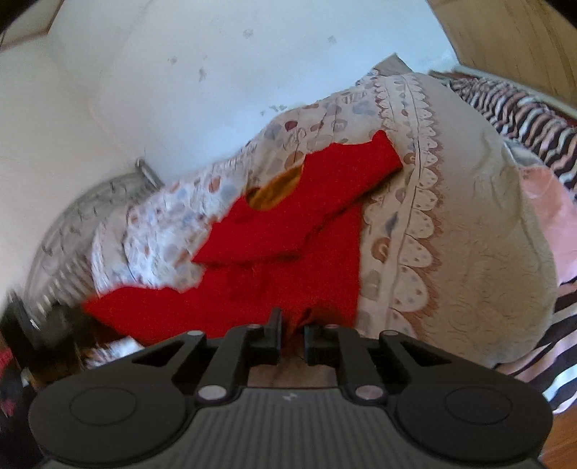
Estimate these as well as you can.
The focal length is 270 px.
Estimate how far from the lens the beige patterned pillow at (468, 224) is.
23.8 centimetres.
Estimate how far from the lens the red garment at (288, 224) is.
44.3 centimetres.
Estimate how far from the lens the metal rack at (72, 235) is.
130.6 centimetres.
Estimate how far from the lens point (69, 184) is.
134.9 centimetres.
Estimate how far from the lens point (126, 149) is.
184.4 centimetres.
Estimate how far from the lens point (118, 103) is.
156.0 centimetres.
